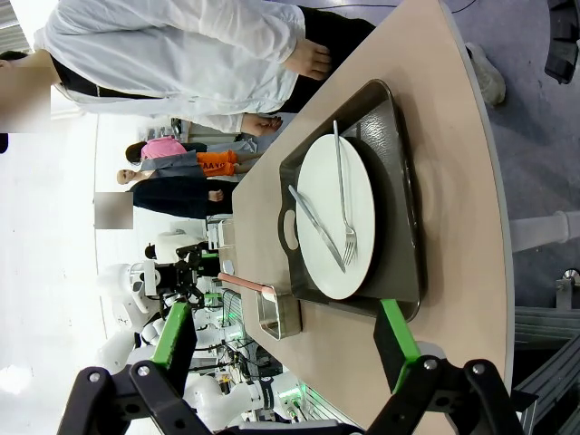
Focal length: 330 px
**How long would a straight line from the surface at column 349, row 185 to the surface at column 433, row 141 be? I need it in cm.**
15.5

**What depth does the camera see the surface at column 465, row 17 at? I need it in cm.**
102.3

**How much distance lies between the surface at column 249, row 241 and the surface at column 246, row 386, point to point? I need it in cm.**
53.4

